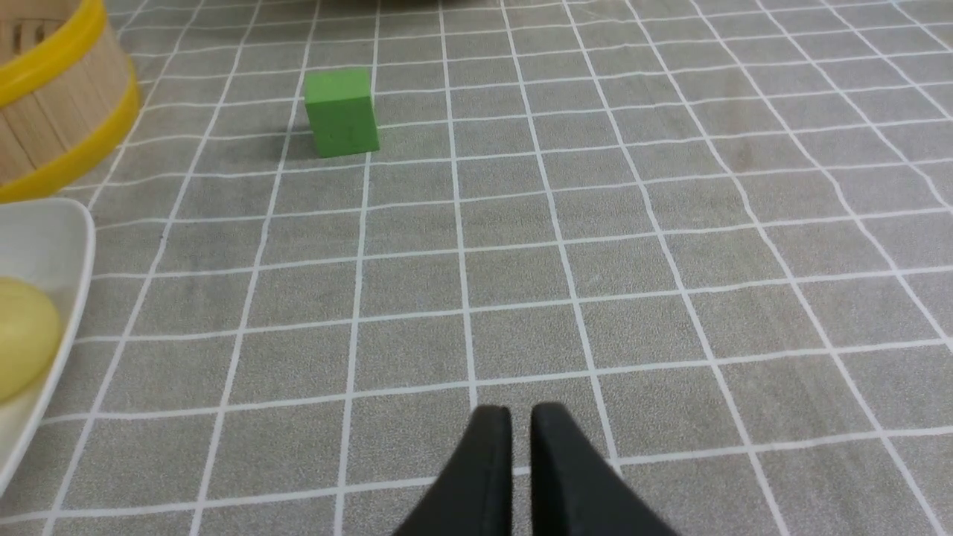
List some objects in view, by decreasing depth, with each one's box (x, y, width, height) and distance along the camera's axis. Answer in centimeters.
- green cube: [305, 68, 74, 90], 36.8 cm
- wooden basket: [0, 0, 138, 202], 36.0 cm
- white plate: [0, 199, 95, 296], 31.0 cm
- yellow round food: [0, 278, 61, 124], 25.4 cm

